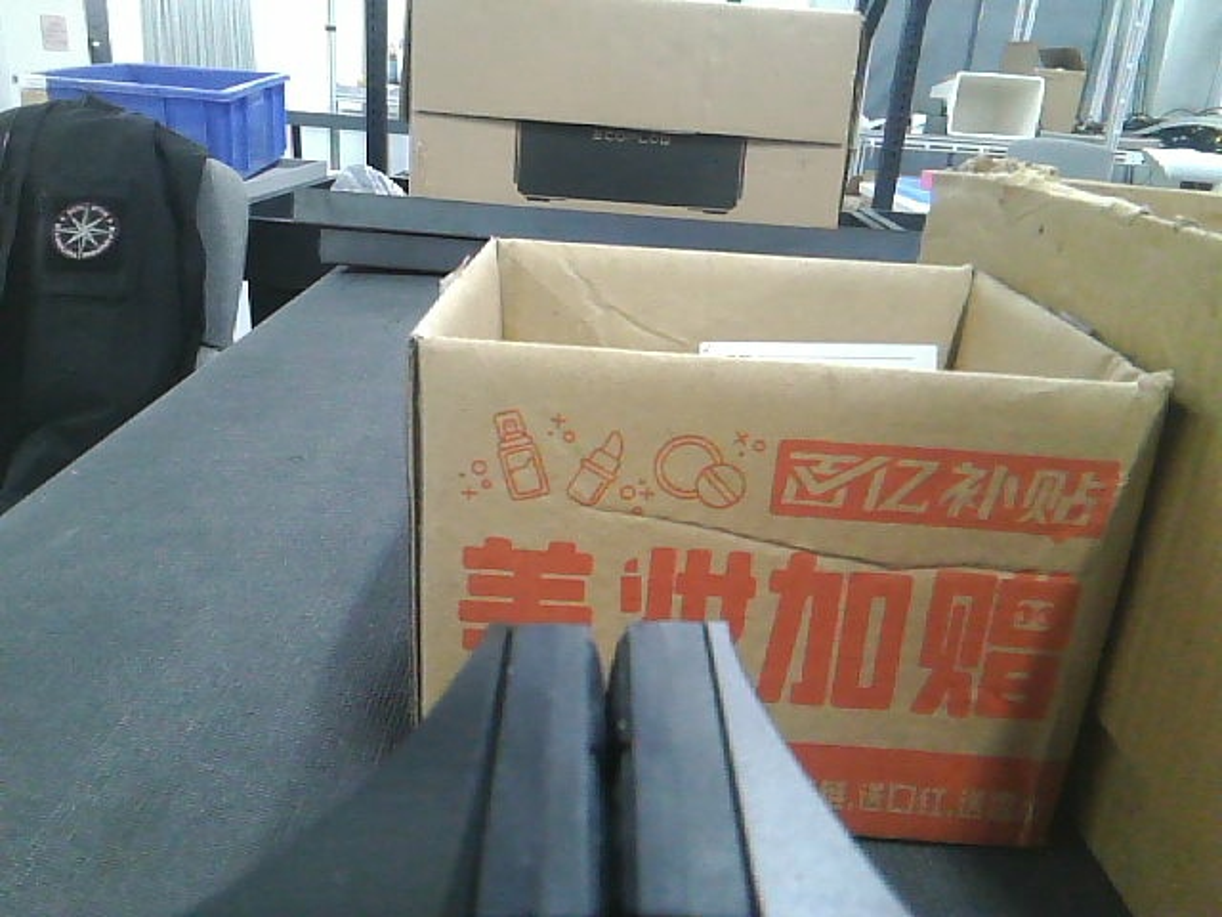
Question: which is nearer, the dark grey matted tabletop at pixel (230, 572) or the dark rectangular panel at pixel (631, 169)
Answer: The dark grey matted tabletop, it seems.

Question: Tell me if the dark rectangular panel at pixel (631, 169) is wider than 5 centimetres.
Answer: Yes.

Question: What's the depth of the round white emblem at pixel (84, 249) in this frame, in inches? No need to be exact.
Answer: Close to 41 inches.

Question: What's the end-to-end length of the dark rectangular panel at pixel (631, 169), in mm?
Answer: That's around 230 millimetres.

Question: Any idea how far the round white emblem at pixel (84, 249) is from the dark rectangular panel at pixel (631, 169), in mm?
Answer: About 604 millimetres.

